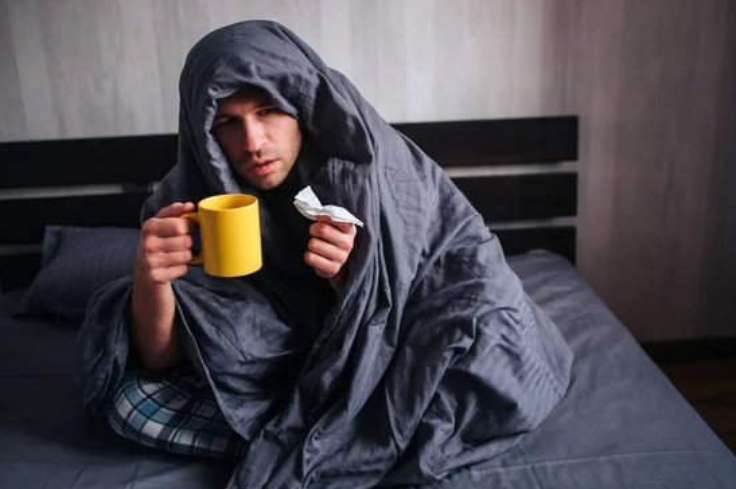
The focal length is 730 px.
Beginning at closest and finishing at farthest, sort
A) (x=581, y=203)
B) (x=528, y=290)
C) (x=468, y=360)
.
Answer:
1. (x=468, y=360)
2. (x=528, y=290)
3. (x=581, y=203)

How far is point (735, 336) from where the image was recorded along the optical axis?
2562mm

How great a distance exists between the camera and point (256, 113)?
50.2 inches

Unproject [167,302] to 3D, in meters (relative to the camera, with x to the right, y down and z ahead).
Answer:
(-0.34, 0.10, 1.24)

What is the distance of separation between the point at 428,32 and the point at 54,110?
44.9 inches

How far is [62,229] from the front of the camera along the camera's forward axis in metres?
2.16

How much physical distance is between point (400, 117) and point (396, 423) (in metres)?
1.23

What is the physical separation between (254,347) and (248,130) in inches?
15.1

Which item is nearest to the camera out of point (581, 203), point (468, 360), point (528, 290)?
point (468, 360)

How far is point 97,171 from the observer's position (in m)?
2.20

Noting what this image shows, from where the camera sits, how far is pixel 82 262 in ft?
6.58

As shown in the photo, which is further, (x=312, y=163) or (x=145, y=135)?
(x=145, y=135)

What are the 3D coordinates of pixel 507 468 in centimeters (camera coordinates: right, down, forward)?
(25, 40, 129)

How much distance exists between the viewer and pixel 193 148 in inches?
53.8

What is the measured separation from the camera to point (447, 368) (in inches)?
51.5

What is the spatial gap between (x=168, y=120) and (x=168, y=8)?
12.7 inches

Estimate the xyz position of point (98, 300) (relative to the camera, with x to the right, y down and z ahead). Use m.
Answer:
(-0.50, 0.10, 1.36)

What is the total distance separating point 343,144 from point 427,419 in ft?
1.69

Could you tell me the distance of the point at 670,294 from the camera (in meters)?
2.52

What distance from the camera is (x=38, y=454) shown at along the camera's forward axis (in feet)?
4.44

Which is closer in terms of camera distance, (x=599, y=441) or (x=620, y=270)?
(x=599, y=441)

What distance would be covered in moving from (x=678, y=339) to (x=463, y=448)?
156cm

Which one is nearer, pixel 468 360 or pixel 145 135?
pixel 468 360
